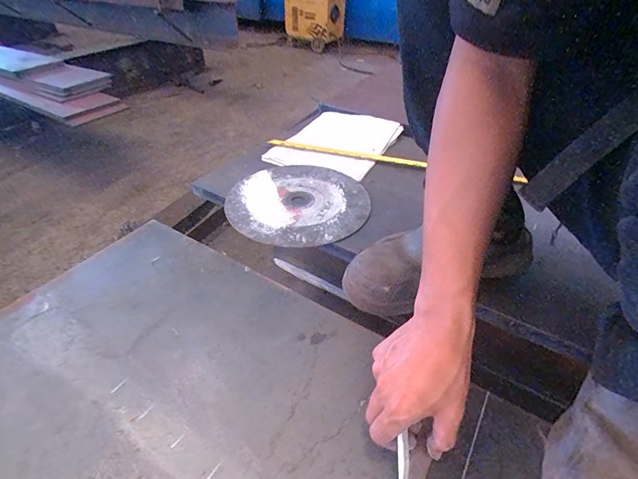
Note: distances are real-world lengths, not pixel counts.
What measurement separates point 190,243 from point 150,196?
157.1 cm

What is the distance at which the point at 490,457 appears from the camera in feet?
1.175

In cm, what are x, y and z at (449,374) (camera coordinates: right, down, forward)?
(11.4, 11.7, 31.5)

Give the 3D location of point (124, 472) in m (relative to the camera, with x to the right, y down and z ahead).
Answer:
(-0.184, 0.220, 0.342)

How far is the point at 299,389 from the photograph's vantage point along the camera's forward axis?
0.406 meters

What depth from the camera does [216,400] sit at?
396 millimetres

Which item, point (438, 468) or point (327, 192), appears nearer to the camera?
point (438, 468)

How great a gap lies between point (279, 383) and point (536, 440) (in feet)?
0.893

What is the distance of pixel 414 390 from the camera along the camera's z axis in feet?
1.036

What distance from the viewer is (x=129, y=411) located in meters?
0.383

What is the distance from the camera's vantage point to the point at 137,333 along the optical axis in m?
0.458

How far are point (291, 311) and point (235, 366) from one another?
10.2 cm

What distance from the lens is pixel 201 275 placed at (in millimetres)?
545

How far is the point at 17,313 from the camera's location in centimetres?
47.6

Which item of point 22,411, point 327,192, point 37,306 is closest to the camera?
point 22,411

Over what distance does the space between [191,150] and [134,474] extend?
2264mm

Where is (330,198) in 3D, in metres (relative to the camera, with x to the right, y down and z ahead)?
(0.022, -0.076, 0.667)

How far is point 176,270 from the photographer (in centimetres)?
55.0

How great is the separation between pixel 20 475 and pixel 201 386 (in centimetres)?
17.2

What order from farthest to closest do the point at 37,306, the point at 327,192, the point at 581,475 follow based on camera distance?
the point at 327,192
the point at 37,306
the point at 581,475

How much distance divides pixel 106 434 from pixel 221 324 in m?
0.163

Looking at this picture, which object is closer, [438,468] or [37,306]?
[438,468]

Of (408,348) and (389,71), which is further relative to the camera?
(389,71)
